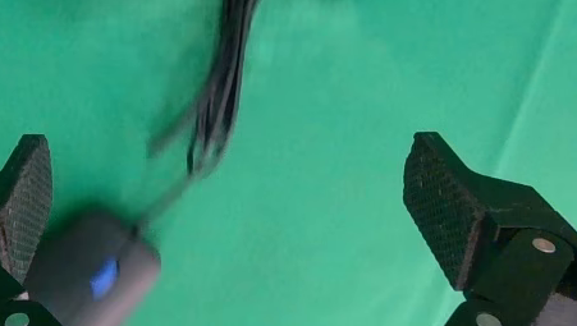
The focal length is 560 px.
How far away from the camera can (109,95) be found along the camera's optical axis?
0.247 metres

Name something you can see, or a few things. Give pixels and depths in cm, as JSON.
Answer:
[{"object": "mouse", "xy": [91, 278], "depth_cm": 26.1}]

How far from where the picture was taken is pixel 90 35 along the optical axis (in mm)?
234

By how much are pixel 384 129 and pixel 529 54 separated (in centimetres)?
9.2

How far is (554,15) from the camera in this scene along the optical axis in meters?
0.325

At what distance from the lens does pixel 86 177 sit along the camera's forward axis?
0.257 metres

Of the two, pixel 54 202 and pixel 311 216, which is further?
pixel 311 216

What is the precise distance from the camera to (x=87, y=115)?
0.247 m

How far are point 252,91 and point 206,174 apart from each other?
1.88 inches

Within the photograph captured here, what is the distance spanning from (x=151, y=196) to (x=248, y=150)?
5.4cm

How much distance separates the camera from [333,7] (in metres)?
0.274

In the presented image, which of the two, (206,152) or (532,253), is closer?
(532,253)

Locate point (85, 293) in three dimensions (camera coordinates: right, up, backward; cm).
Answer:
(-9.8, -6.3, -26.0)

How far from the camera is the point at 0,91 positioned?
0.228m

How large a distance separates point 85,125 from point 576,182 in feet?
0.981

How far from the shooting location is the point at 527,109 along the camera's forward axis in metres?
0.341

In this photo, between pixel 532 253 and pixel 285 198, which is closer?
pixel 532 253

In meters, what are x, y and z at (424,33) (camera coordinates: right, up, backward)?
(0.068, 0.067, -0.298)
